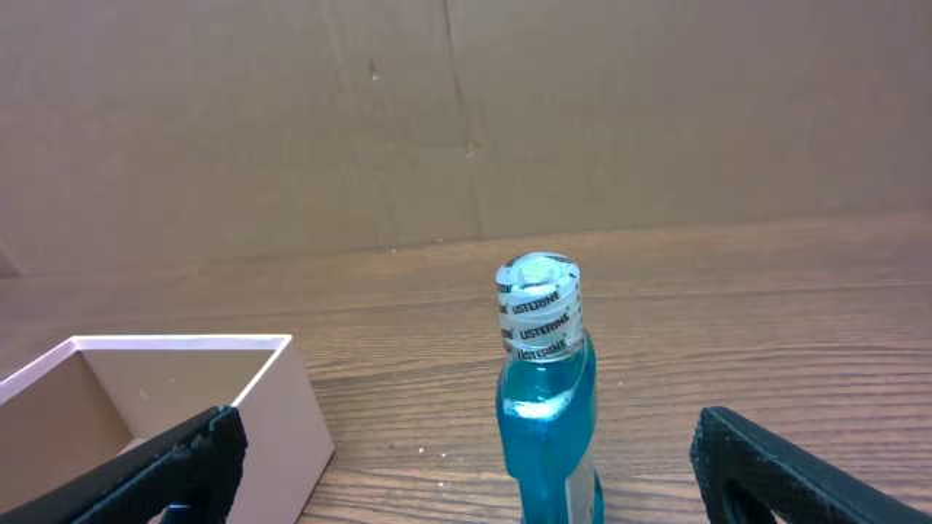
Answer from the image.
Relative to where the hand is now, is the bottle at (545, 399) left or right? right
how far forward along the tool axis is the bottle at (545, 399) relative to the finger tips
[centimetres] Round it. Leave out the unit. 5
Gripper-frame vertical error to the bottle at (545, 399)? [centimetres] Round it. down by 4
